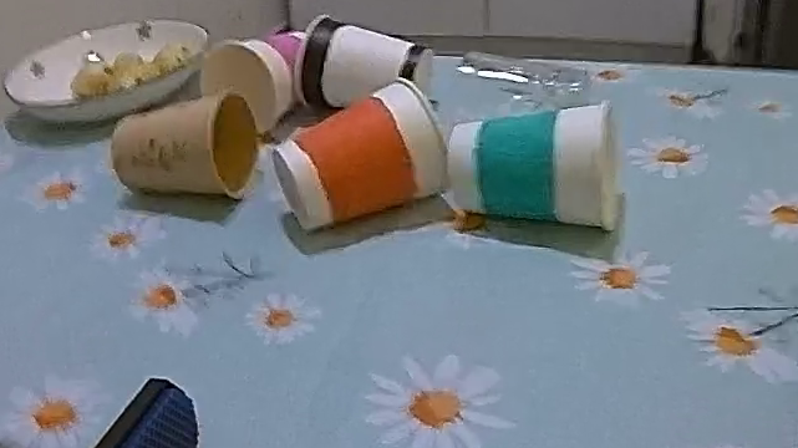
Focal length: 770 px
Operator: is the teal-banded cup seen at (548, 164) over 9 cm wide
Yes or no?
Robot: No
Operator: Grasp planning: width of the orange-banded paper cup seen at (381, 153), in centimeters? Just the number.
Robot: 6.4
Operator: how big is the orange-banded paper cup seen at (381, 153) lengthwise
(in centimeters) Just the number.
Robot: 10.0
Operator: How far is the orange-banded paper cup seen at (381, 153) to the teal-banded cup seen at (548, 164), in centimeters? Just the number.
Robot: 9.8
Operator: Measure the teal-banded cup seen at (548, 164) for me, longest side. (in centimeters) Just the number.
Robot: 9.8
